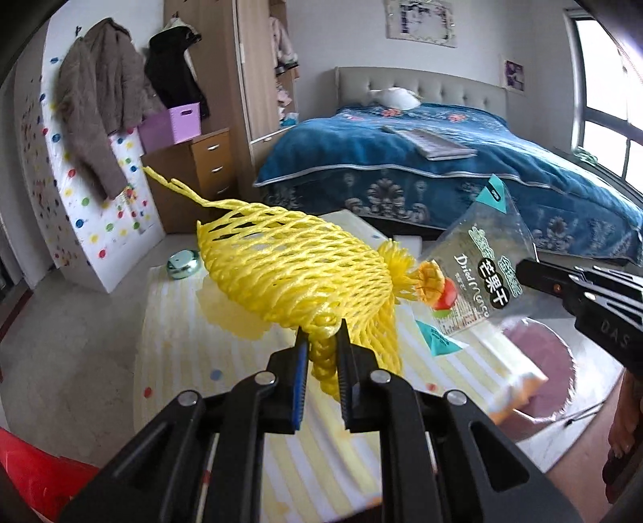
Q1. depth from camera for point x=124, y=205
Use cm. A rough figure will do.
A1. 105 centimeters

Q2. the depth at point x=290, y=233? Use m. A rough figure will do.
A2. 0.13 meters

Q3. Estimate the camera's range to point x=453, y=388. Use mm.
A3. 203 millimeters

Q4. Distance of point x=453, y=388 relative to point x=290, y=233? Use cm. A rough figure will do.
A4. 22 centimeters

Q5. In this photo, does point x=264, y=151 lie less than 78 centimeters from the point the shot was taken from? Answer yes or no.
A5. no

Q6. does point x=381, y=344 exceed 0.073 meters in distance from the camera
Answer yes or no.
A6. yes

